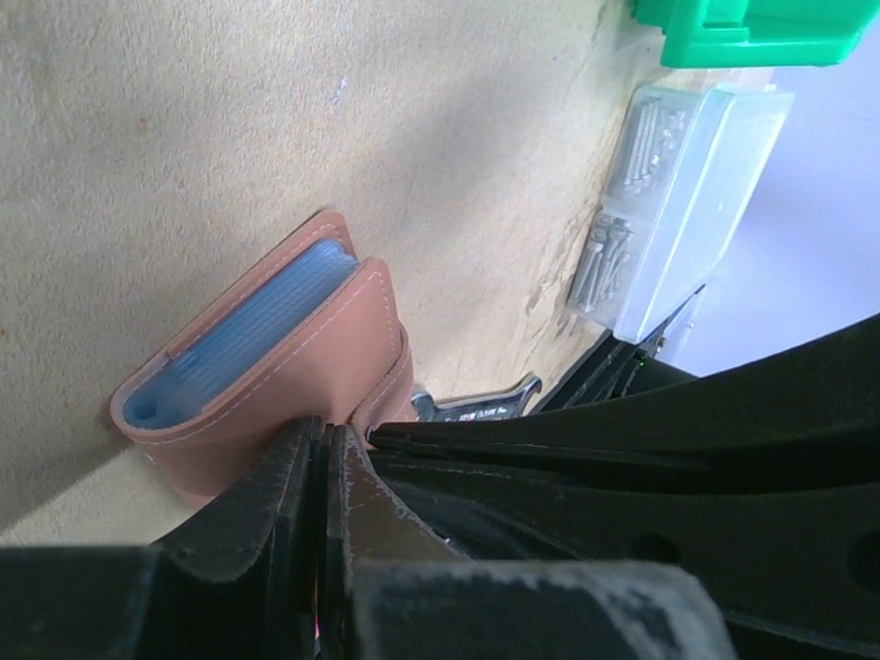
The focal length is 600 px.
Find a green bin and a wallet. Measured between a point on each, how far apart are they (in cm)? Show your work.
Green bin: pixel (723, 33), depth ≈ 22.7 cm
Wallet: pixel (290, 351), depth ≈ 13.3 cm
Difference in the image plane ≈ 19.8 cm
Depth difference = 22.7 - 13.3 = 9.4 cm
Straight-line distance = √(difference in the image plane² + depth difference²) = √(19.8² + 9.4²) = 21.9 cm
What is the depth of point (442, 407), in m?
0.27
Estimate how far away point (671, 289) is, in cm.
35.9
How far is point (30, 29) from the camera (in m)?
0.09
